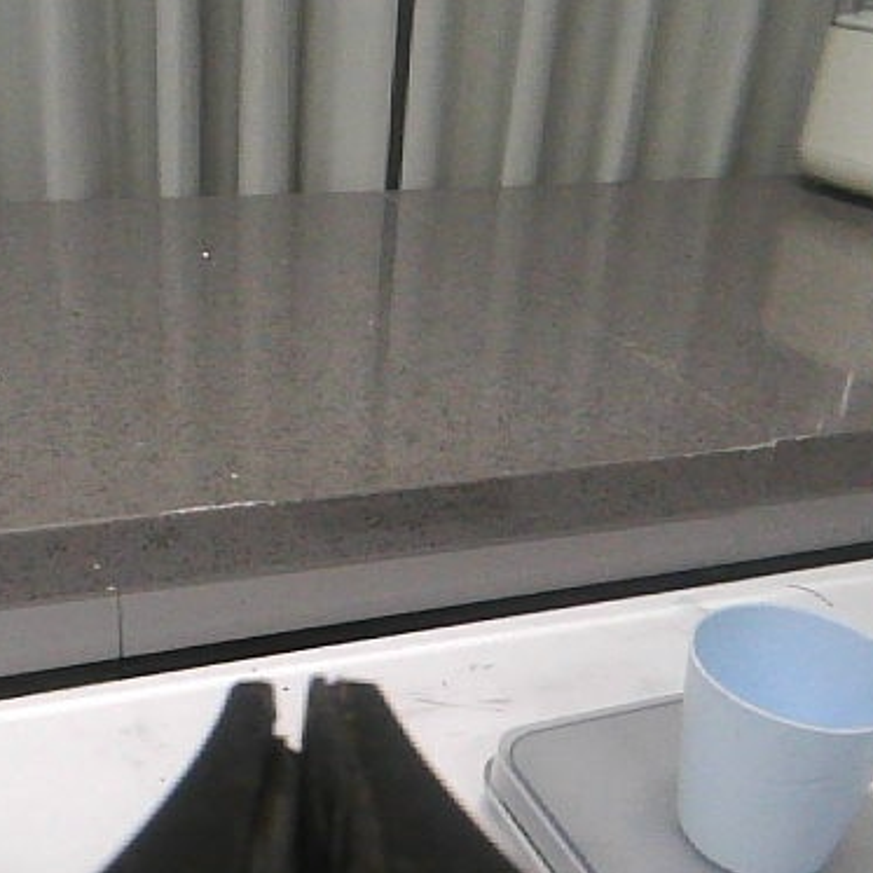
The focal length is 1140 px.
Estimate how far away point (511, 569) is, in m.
0.649
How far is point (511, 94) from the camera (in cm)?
120.5
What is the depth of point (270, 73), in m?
1.124
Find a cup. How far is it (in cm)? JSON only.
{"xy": [754, 778], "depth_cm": 40.5}
